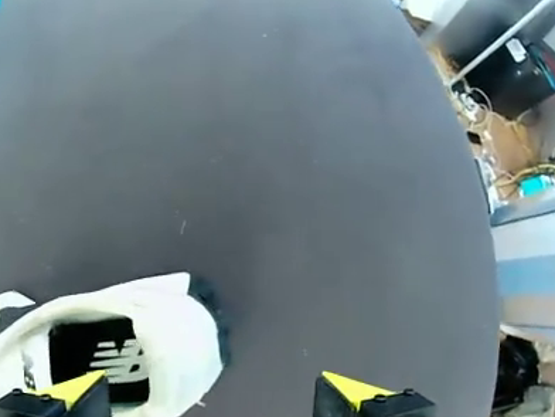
Give me the depth of the spot at pixel (319, 247).
1. 242 mm 2. 399 mm
1. 242 mm
Give me the depth of the spot at pixel (380, 119).
1. 144 mm 2. 294 mm
2. 294 mm
Give me the depth of the spot at pixel (405, 270).
1. 155 mm 2. 426 mm 3. 257 mm 4. 93 mm
3. 257 mm
Give me the depth of the spot at pixel (360, 389).
1. 82 mm 2. 43 mm
1. 82 mm
Give me the depth of the spot at pixel (370, 78).
1. 531 mm 2. 309 mm
2. 309 mm
